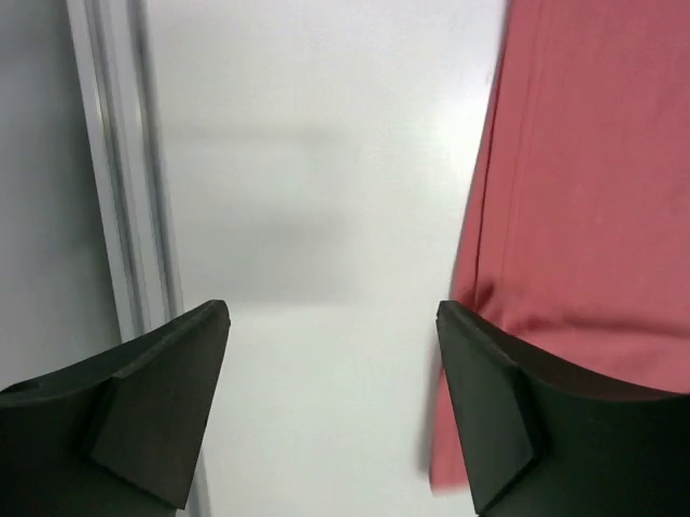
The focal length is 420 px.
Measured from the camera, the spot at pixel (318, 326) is 26.1 centimeters away.
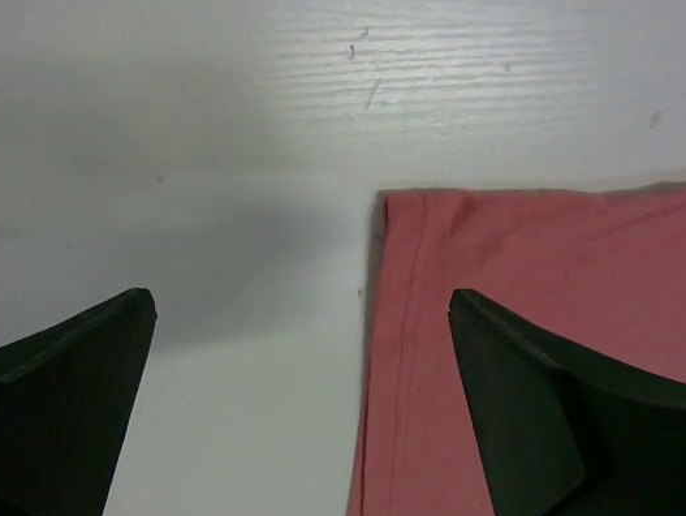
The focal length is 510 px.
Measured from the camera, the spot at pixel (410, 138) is 19.0 centimeters away.
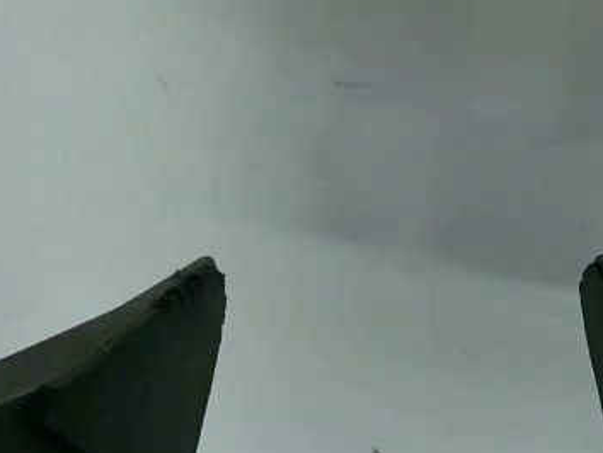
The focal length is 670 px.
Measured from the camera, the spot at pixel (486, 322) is 21.1 centimeters away.
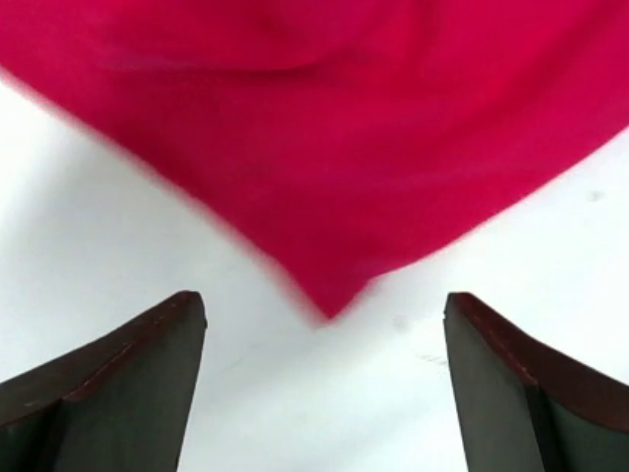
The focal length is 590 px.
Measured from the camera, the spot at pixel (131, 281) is 25.6 centimeters away.
